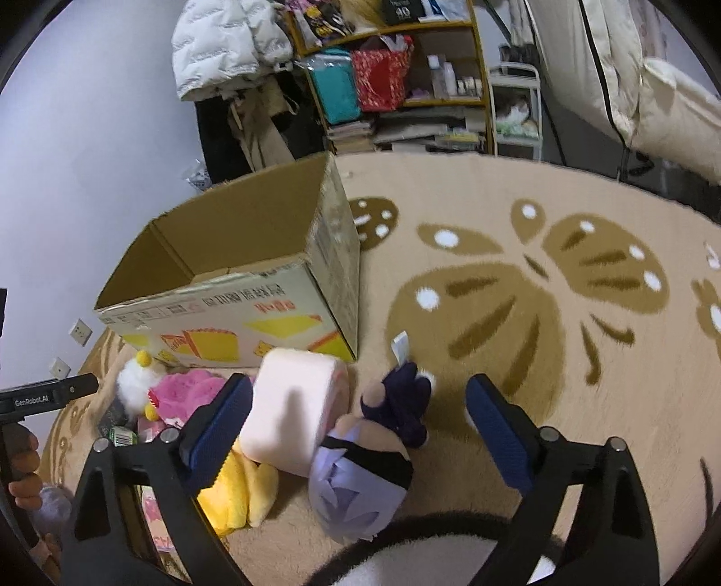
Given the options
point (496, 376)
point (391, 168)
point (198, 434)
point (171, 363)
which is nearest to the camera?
point (198, 434)

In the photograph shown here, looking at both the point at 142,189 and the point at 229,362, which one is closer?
the point at 229,362

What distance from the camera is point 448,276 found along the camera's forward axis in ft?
0.809

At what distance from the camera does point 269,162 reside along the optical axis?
110.5 centimetres

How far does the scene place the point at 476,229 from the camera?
281mm

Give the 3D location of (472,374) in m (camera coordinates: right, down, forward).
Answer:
(0.081, 0.054, 0.184)

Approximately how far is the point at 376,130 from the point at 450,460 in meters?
1.197

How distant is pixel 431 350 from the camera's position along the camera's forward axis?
0.205 meters

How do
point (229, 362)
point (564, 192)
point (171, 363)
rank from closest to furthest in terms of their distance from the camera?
point (229, 362) → point (171, 363) → point (564, 192)

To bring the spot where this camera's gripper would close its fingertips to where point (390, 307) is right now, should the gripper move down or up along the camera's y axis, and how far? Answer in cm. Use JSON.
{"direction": "up", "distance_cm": 2.9}

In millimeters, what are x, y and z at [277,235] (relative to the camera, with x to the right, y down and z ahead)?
(-89, -69, 290)

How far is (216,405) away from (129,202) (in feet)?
4.265

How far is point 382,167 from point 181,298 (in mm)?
399

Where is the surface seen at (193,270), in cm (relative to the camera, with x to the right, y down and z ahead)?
(-22.8, -3.9, 33.4)

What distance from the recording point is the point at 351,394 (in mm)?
199

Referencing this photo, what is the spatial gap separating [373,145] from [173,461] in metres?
1.219

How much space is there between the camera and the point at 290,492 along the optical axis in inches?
6.13

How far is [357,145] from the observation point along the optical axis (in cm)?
105.7

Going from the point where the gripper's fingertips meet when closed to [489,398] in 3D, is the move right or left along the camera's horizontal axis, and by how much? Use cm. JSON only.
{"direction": "right", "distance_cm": 4.4}

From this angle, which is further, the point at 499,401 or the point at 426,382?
the point at 426,382

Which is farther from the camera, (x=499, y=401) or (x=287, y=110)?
(x=287, y=110)

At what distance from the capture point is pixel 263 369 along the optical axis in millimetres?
169

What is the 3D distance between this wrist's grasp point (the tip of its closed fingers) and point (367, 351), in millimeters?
89

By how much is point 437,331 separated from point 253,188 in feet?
0.705

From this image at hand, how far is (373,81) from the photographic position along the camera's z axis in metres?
0.776

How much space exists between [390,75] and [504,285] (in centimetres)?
93.2

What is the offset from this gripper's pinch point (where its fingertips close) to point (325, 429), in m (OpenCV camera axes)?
(-0.021, 0.038, 0.018)
